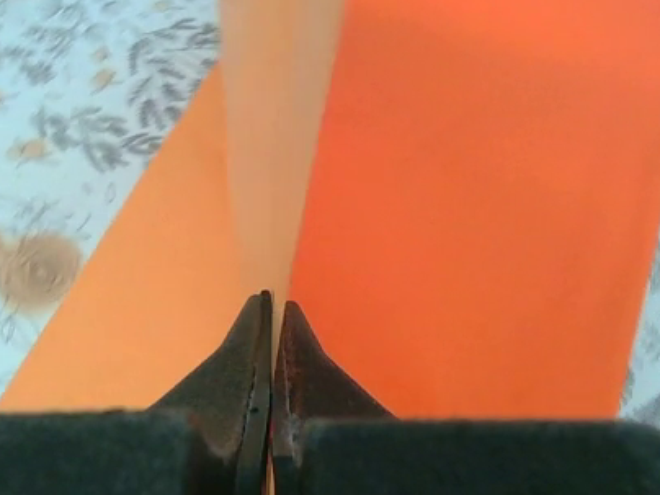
1. Calculate the distance from the point at x=600, y=139 to the point at x=383, y=164. Report lengths in meters. Tell me briefly.
About 0.134 m, straight-line.
2. depth from camera for the point at x=172, y=44
Report lengths in meters. Tell me briefly.
Roughly 0.401 m from the viewpoint.
3. From the viewpoint of this shot, is the point at x=484, y=38 under 0.2 m away? Answer yes or no.
no
4. The point at x=611, y=317 vs the point at x=218, y=56: is the first one farther from the camera? Answer yes or no.
no
5. Estimate, in the real 3D scene, the distance from the point at x=172, y=44 to the point at x=484, y=38. Report lengths in meters. Answer in a sentence.
They're about 0.197 m apart.
6. What's the range from the camera to the point at x=600, y=139? Report lengths in meters. Answer in a sentence.
The depth is 0.387 m.
7. Camera distance of the point at x=409, y=8? Report lengths in meters. Answer in a sentence.
That's 0.409 m.
8. What is the depth value of the point at x=383, y=164? Report lengths in meters. Tell me briefly.
0.357 m.
